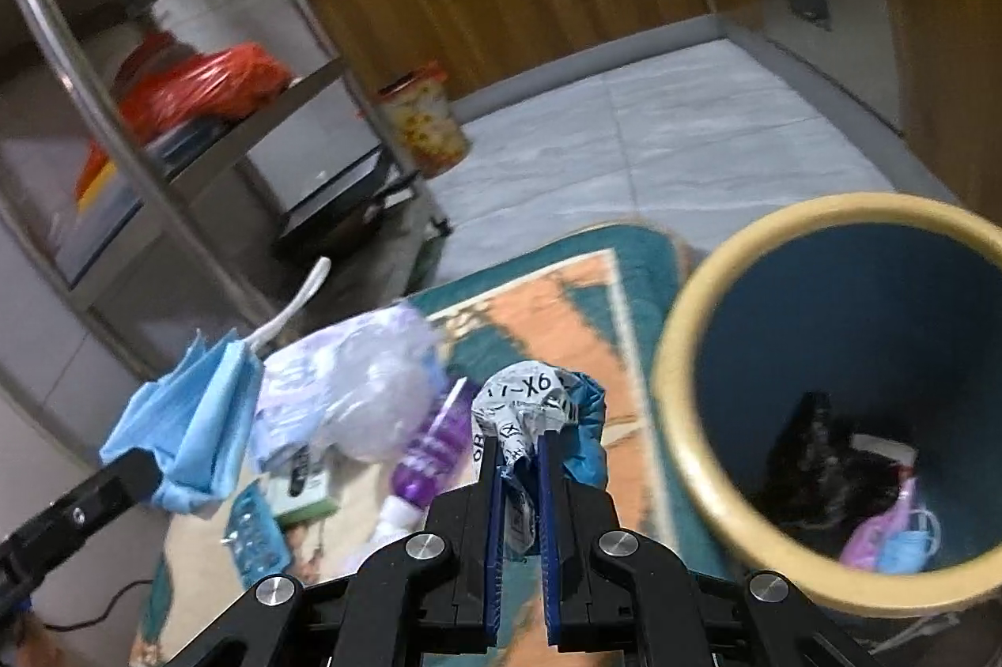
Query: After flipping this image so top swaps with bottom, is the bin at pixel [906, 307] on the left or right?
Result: right
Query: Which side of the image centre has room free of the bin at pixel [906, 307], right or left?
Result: left
